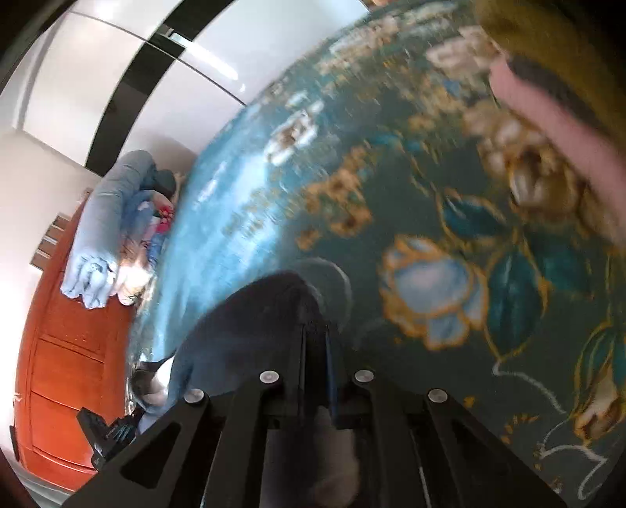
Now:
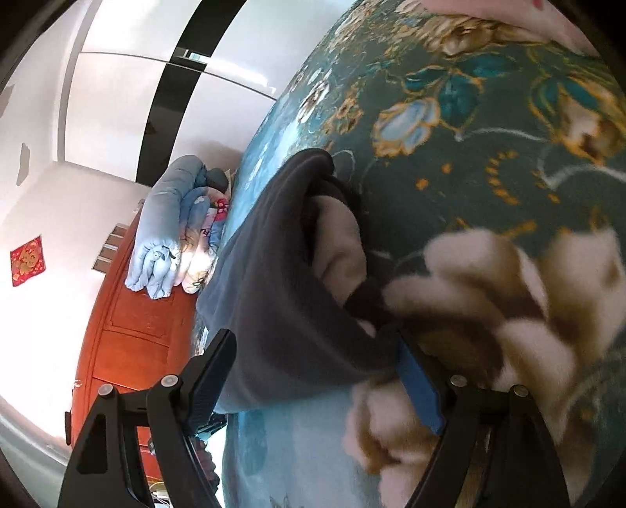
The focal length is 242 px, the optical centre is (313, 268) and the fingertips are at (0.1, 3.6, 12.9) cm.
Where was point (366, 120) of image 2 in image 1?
[373, 234]
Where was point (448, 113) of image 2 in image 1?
[497, 321]
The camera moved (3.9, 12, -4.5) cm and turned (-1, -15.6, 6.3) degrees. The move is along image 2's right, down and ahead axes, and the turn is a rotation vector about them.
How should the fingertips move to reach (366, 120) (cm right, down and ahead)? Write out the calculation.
Match in image 1: (373, 234)
Lens distortion: too large to triangulate
Depth: about 21.9 cm
Right of the camera: about 5.7 cm
Down from the camera: about -16.0 cm
From the fingertips = (right, down, depth) - fingertips = (5.7, -16.0, 21.9) - (0.1, 3.6, 12.9) = (5.6, -19.6, 9.0) cm
If I closed now, would that point be between the fingertips? no
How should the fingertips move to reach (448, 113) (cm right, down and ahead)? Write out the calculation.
Match in image 1: (497, 321)
Lens distortion: large, but it has little effect on this depth
Corrected for the turn = (497, 321) rotated by (1, 15.6, -6.3) degrees = (638, 301)
Disparity in x = 638 - 448 = 190 px
Pixels from centre = 638 - 313 = 325 px
Depth = (focal length * move right - pixels from centre * move ahead) / disparity = (242 * 3.9 - 325 * (-4.5)) / 190 = (943.8 - (-1462.5)) / 190 = 2406.3 / 190 = 12.7 cm
Right of the camera: about 9.9 cm
Down from the camera: about -11.3 cm
From the fingertips = (right, down, depth) - fingertips = (9.9, -11.3, 12.7) - (0.1, 3.6, 12.9) = (9.8, -14.9, -0.2) cm
If I closed now, would that point be between the fingertips? no
